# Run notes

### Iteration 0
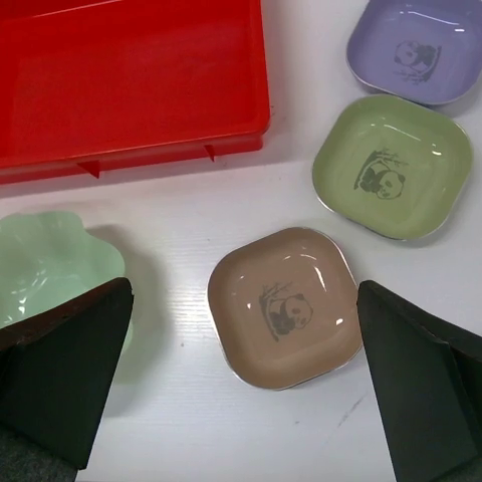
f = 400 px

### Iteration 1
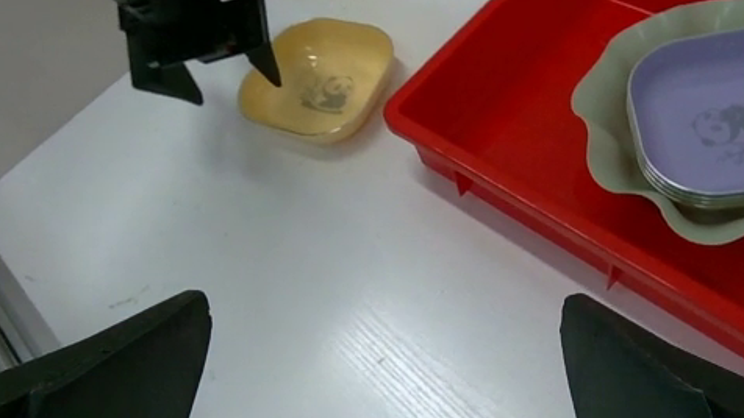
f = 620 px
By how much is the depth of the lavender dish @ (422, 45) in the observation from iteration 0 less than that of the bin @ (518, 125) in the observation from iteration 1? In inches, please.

3.8 inches.

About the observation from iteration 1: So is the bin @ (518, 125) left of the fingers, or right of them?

Right.

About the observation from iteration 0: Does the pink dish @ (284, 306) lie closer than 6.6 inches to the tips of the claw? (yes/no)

No.

